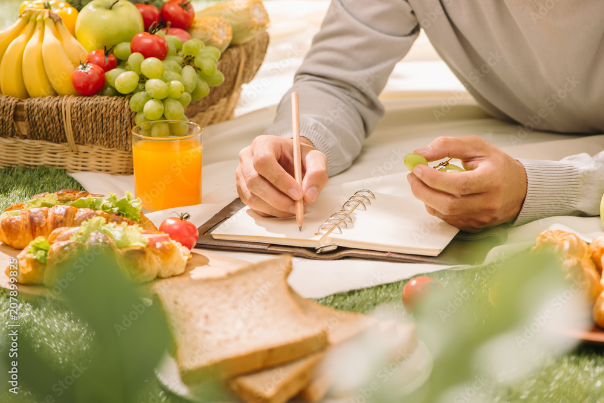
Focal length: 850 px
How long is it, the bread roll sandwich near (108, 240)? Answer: 16.3 cm, roughly.
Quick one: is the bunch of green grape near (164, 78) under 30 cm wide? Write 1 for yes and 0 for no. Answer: 1
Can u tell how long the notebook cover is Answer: About 32.5 cm.
